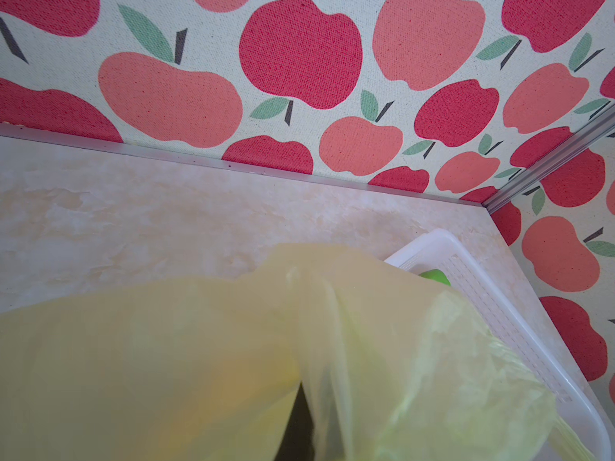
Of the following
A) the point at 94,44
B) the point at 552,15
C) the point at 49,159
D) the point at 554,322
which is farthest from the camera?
the point at 554,322

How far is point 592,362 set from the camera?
1.931 ft

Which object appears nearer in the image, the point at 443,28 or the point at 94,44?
the point at 94,44

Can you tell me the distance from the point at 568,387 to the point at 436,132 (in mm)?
458

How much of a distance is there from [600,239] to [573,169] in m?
0.172

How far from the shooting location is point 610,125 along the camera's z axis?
0.562 meters

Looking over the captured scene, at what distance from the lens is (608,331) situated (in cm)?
56.5

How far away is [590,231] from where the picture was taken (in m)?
0.600

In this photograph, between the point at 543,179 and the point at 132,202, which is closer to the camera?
the point at 132,202

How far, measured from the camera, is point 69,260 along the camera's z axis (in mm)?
315

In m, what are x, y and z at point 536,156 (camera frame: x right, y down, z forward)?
(0.607, -0.184, 0.665)

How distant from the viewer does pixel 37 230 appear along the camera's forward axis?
318 millimetres

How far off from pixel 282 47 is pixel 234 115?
12.5 cm

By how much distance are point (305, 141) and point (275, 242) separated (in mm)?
197

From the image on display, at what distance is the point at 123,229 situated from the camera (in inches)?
13.94

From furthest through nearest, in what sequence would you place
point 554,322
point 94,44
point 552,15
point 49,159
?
point 554,322
point 552,15
point 49,159
point 94,44

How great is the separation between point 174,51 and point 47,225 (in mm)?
253

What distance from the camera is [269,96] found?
41.9 centimetres

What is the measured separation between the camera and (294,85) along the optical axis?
16.25 inches

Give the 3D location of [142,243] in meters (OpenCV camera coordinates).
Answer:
(-0.214, 0.016, 0.354)

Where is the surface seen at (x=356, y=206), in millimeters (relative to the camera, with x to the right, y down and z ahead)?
(103, -48, 546)

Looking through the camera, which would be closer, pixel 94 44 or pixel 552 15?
pixel 94 44

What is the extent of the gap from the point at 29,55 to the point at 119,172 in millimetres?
148
